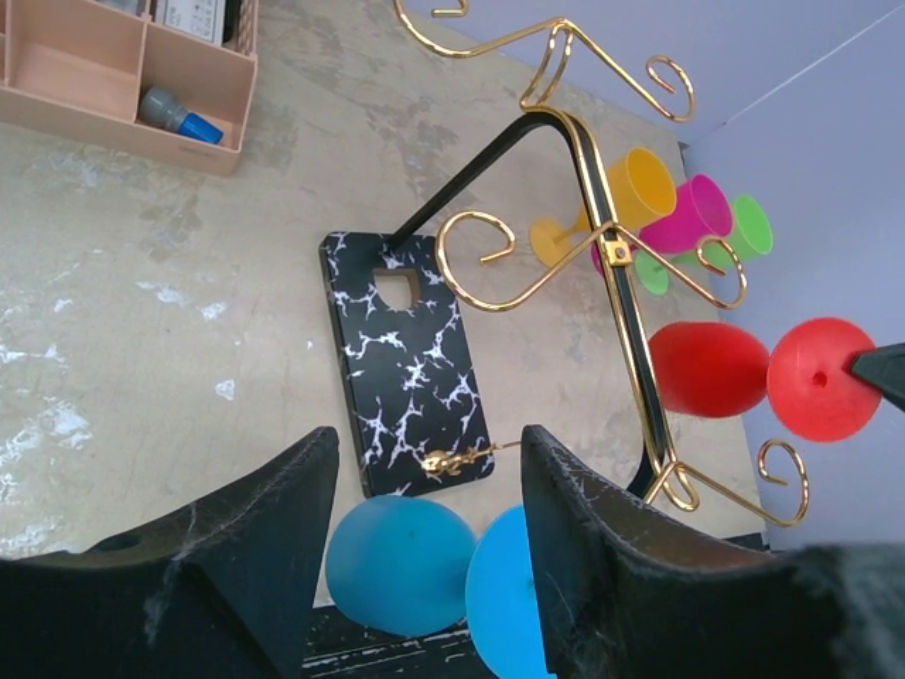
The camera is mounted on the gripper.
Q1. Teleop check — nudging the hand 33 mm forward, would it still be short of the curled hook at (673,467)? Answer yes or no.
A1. yes

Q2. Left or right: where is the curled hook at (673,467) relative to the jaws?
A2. Looks like right.

